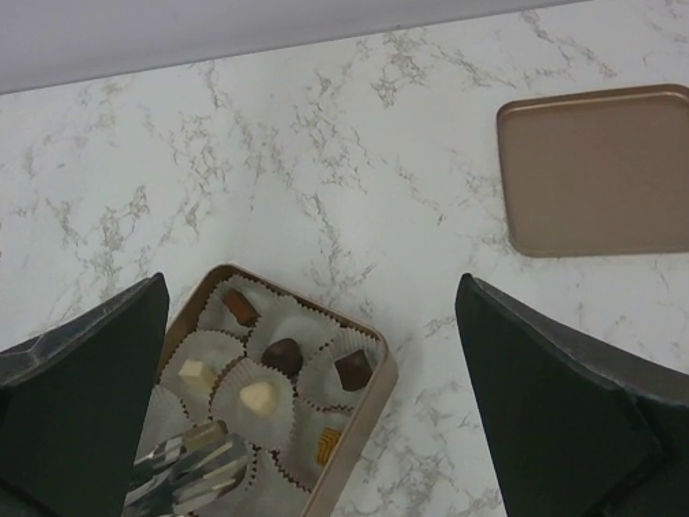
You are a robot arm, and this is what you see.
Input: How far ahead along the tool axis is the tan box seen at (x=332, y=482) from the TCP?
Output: ~2.1 cm
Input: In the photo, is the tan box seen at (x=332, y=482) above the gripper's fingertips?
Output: No
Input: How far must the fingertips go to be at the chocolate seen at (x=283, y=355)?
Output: ~32.4 cm
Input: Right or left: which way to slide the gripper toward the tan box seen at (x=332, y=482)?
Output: Right
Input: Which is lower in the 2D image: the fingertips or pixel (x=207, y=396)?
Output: Pixel (x=207, y=396)
